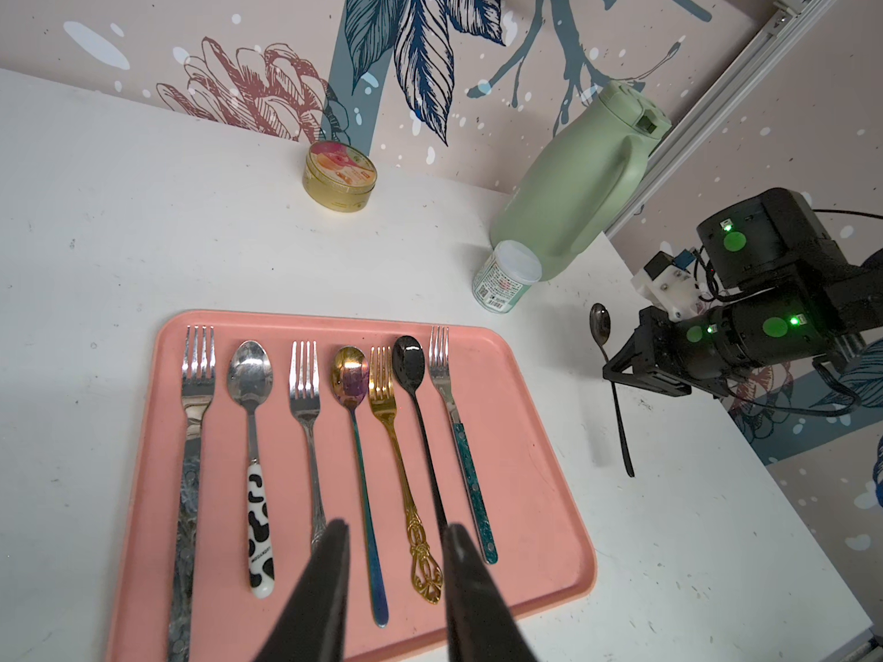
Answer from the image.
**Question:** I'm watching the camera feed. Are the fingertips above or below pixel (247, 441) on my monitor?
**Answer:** Below

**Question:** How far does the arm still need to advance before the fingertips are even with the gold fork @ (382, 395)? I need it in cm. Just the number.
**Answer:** 25.0

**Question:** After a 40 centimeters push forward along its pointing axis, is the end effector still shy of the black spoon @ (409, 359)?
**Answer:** No

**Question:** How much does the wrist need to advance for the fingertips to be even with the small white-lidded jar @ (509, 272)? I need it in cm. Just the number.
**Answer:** 39.9

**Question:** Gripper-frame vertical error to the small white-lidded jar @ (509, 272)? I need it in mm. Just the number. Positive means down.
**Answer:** 88

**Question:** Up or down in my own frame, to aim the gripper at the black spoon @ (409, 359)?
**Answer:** down

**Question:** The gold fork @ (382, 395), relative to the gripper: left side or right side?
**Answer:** left

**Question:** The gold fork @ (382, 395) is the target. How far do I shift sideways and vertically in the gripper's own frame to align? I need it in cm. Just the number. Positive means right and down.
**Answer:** -1.8, 15.2

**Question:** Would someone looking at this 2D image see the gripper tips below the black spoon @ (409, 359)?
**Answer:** Yes

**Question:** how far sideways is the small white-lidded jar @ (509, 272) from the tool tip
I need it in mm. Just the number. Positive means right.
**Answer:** 137

